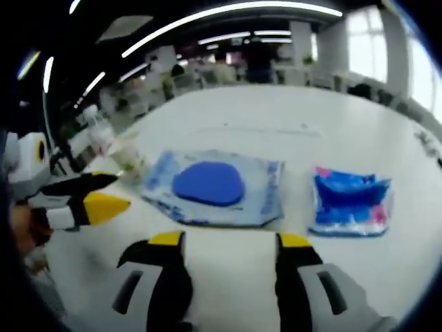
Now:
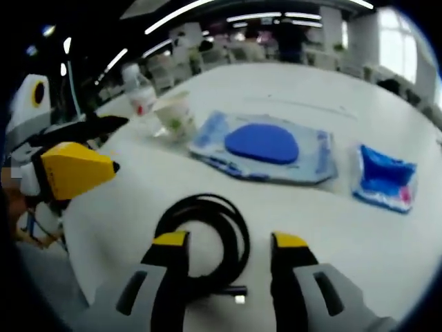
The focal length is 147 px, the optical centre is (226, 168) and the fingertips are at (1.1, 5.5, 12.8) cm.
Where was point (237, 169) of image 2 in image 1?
[180, 214]
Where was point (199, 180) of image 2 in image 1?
[147, 225]
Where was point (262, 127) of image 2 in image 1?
[209, 165]
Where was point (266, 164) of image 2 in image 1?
[209, 208]
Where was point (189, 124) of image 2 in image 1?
[141, 166]
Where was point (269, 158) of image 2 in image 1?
[211, 201]
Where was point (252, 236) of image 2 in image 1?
[195, 280]
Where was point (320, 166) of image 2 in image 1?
[266, 205]
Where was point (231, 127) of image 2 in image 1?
[181, 166]
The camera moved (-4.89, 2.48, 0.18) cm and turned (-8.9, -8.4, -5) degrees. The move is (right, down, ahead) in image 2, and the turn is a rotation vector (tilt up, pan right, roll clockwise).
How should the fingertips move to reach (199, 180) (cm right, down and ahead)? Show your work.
In image 1: (147, 225)
Lens distortion: too large to triangulate
Estimated depth ≈ 19.6 cm
Right of the camera = (x - centre x) * depth / focal length = (199 - 226) * 19.6 / 147 = -3.6 cm
Down from the camera = (y - centre y) * depth / focal length = (180 - 168) * 19.6 / 147 = 1.6 cm
Offset = (right, down, depth) - fingertips = (-3.6, 1.6, 19.6) - (1.1, 5.5, 12.8) = (-4.7, -3.9, 6.8) cm
If I closed now, would that point be between the fingertips? no
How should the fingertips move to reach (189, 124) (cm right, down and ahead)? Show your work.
In image 1: (141, 166)
Lens distortion: too large to triangulate
Estimated depth ≈ 24.6 cm
Right of the camera ≈ -6.6 cm
Down from the camera ≈ -7.9 cm
Offset = (right, down, depth) - fingertips = (-6.6, -7.9, 24.6) - (1.1, 5.5, 12.8) = (-7.7, -13.4, 11.8) cm
If I closed now, would that point be between the fingertips? no
